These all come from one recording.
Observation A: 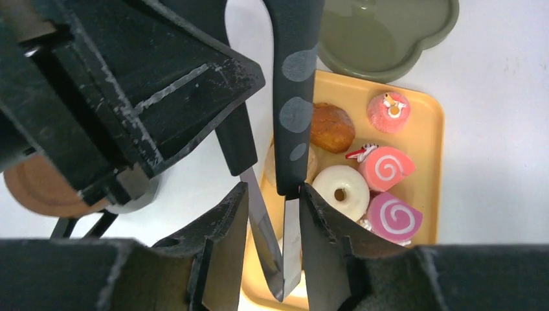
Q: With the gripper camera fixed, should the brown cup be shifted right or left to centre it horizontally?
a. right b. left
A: a. right
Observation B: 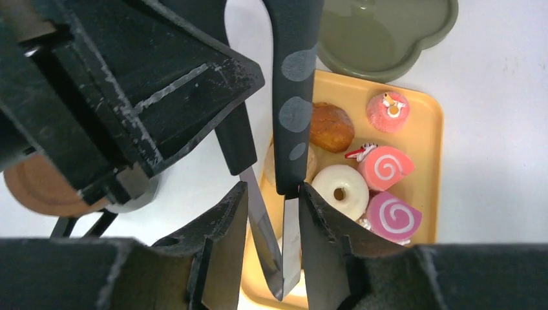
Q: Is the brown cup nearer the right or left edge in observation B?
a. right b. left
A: b. left
